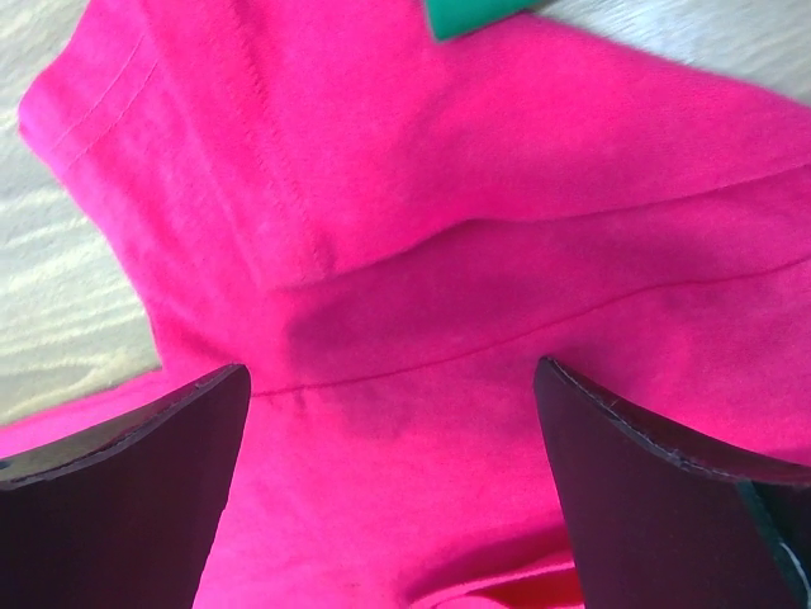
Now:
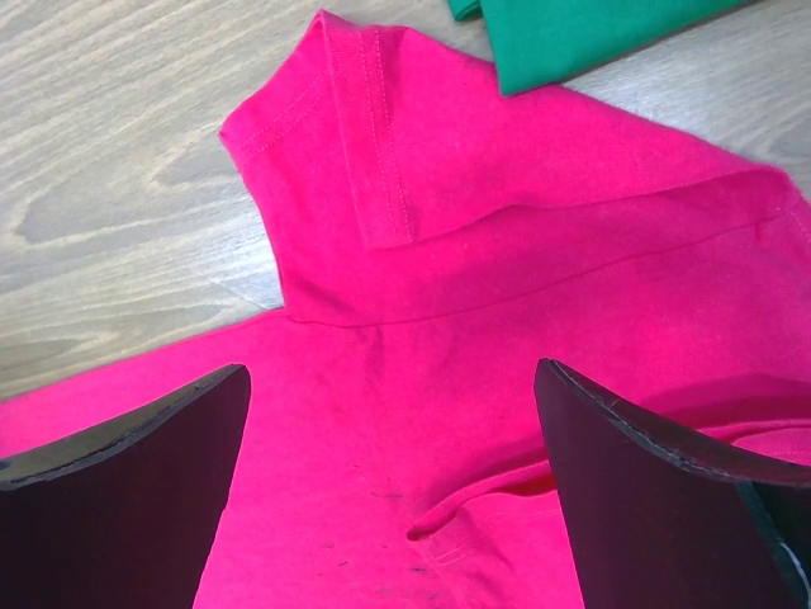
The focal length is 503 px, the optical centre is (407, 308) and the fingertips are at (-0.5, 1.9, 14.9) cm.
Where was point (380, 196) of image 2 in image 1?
[270, 212]
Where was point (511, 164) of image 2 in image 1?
[463, 154]
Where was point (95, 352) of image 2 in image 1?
out of view
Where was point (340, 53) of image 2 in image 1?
out of view
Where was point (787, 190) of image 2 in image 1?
out of view
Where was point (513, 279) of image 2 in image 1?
[481, 323]
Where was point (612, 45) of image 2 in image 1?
out of view
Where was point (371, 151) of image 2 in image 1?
[244, 145]
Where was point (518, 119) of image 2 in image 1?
[469, 79]
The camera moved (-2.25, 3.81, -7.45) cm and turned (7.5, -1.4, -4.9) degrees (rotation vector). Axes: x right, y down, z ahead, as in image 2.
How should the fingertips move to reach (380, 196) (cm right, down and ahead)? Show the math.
Same point in image 1: (270, 212)
Lens distortion: small
Without the rotation = (270, 212) rotated by (-7.5, 1.4, 4.9) degrees = (291, 269)
Shift in x = 291 − 380 = -89 px
Pixels from centre = 291 − 407 = -116 px
Depth = (focal length × move right − pixels from centre × move ahead) / shift = (503 × (-2.25) − (-116) × (-7.45)) / (-89) = (-1131.75 − 864.2) / (-89) = -1995.95 / (-89) = 22.4 cm
Right of the camera = (x − centre x) × depth / focal length = (380 − 407) × 22.4 / 503 = -1.2 cm
Down from the camera = (y − centre y) × depth / focal length = (196 − 308) × 22.4 / 503 = -5.0 cm
Offset = (right, down, depth) − fingertips = (-1.2, -5.0, 22.4) − (-0.5, 1.9, 14.9) = (-0.7, -6.9, 7.5) cm
Is that point where the fingertips would close? no
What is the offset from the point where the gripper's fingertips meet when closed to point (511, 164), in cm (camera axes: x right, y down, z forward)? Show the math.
Same point in image 1: (463, 154)
Lens distortion: small
Without the rotation = (463, 154) rotated by (-7.5, 1.4, 4.9) degrees = (483, 229)
Shift in y = 229 − 164 = 65 px
Pixels from centre = 229 − 308 = -79 px
Depth = (focal length × move down − pixels from centre × move ahead) / shift = (503 × 3.81 − (-79) × (-7.45)) / 65 = (1916.43 − 588.55) / 65 = 1327.88 / 65 = 20.4 cm
Right of the camera = (x − centre x) × depth / focal length = (511 − 407) × 20.4 / 503 = 4.2 cm
Down from the camera = (y − centre y) × depth / focal length = (164 − 308) × 20.4 / 503 = -5.8 cm
Offset = (right, down, depth) − fingertips = (4.2, -5.8, 20.4) − (-0.5, 1.9, 14.9) = (4.7, -7.7, 5.5) cm
Is that point where the fingertips would close? no
